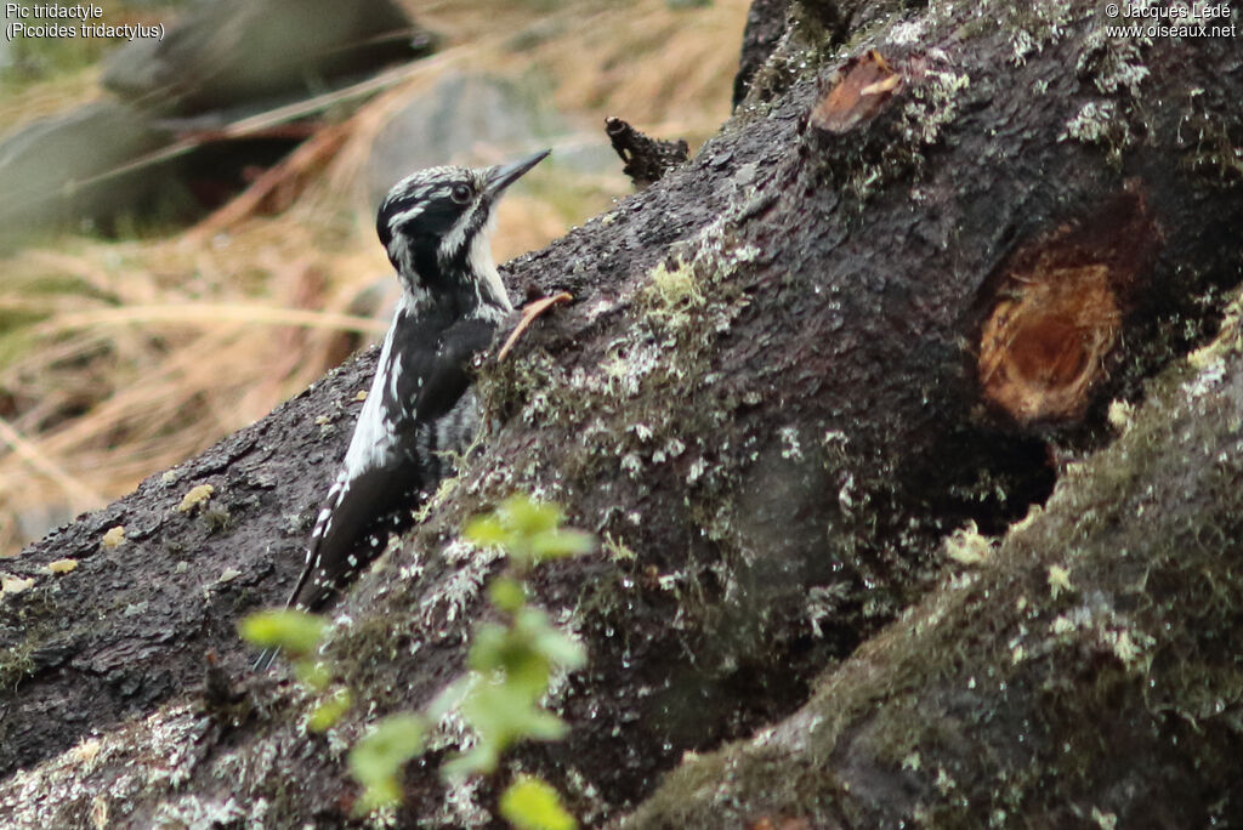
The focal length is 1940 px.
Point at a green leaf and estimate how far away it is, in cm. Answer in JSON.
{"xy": [385, 759], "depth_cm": 57.5}
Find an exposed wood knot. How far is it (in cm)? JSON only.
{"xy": [1062, 313], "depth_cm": 73.3}
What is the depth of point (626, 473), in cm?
74.1
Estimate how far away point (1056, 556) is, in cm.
66.0
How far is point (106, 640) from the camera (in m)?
0.959
